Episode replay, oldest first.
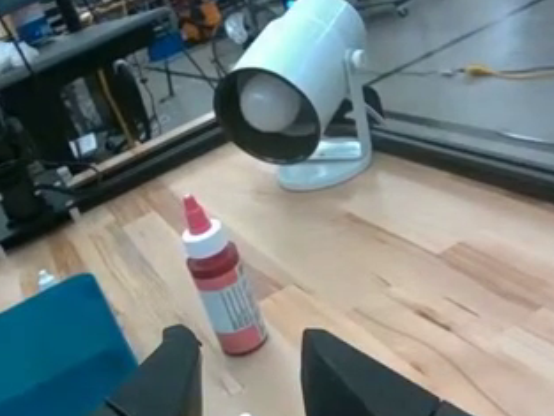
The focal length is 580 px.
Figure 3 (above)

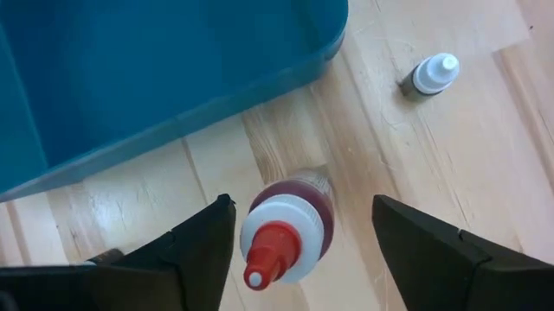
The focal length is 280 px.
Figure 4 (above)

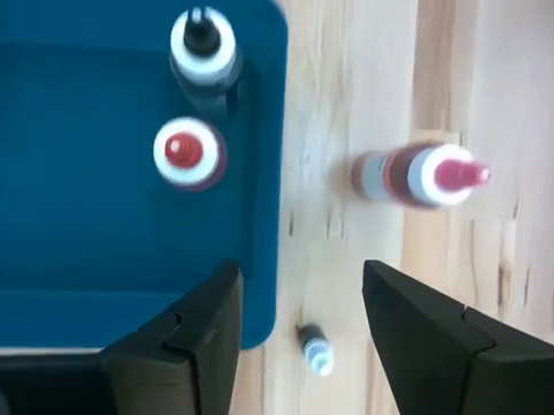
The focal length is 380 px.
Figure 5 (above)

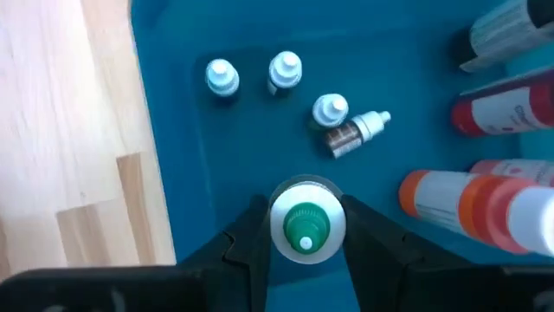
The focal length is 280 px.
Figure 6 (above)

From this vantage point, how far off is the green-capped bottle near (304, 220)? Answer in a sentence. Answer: The depth is 0.088 m.
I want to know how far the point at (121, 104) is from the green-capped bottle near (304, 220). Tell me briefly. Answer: Just about 0.155 m.
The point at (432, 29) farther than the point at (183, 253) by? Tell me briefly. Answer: About 0.082 m.
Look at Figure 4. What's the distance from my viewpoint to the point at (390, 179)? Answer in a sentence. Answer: Its depth is about 0.175 m.
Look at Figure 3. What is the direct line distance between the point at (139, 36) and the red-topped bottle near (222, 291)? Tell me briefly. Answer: Straight line: 1.104 m.
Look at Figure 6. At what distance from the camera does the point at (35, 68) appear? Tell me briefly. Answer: Maybe 0.177 m.
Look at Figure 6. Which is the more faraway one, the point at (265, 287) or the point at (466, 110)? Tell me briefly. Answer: The point at (466, 110).
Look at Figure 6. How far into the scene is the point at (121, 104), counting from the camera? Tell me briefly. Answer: About 0.182 m.
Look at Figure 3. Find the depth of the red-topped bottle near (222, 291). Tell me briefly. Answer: Roughly 0.373 m.
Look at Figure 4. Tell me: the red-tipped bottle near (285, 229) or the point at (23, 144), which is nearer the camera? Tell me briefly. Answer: The red-tipped bottle near (285, 229).
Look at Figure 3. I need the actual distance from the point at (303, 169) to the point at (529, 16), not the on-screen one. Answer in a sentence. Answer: I'd say 3.623 m.
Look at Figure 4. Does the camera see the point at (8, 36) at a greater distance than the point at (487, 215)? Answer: yep
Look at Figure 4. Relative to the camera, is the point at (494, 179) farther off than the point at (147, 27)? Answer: nope
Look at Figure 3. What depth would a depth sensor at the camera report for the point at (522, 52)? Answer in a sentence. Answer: The depth is 3.262 m.
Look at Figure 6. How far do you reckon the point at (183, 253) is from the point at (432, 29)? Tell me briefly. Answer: 0.221 m
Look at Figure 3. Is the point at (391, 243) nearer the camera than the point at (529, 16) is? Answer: yep
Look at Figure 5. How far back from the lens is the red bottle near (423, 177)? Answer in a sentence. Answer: It's about 0.173 m away.
